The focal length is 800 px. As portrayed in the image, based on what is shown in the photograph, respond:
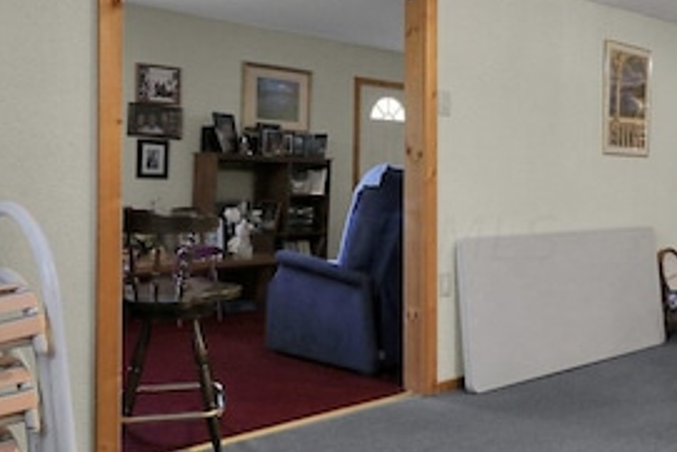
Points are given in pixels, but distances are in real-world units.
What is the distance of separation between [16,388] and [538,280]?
115 inches

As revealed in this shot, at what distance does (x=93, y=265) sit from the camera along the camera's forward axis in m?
2.66

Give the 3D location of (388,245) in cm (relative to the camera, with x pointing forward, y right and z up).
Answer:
(399, 26, -10)

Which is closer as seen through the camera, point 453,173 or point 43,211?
point 43,211

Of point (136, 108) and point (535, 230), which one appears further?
point (136, 108)

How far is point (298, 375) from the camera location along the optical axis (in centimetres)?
408

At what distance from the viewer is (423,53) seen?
11.8 ft

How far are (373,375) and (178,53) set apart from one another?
337 centimetres

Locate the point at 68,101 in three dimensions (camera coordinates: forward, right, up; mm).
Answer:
(2593, -835, 390)

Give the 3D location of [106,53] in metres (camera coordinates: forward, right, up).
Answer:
(2.65, -0.73, 0.55)

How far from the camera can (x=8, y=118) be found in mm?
2477

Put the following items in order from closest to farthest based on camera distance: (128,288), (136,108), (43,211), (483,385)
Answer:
1. (43,211)
2. (128,288)
3. (483,385)
4. (136,108)

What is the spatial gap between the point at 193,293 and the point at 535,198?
2.09 meters

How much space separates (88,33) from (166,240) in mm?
840

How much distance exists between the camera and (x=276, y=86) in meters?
6.90

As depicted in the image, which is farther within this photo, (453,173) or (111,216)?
(453,173)

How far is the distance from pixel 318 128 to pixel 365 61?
888mm

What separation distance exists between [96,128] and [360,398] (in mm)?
1720

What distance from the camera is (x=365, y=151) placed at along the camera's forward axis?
7620 mm

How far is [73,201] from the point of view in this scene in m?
2.61

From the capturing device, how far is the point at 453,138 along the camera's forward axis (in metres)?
3.76

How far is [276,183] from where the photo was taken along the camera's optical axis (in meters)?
6.66

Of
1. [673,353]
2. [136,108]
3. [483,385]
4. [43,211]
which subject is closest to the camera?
[43,211]
